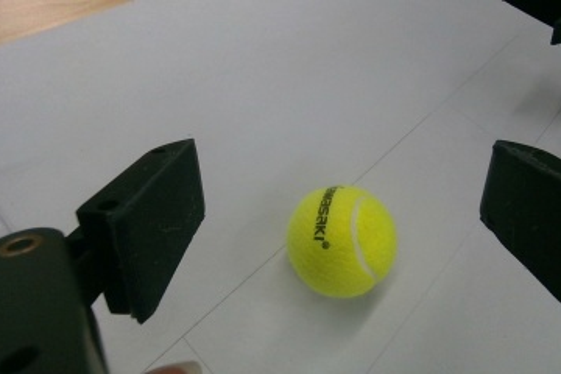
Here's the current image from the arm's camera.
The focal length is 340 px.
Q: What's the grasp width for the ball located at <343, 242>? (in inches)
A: 2.5 in
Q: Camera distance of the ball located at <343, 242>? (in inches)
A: 7.0 in
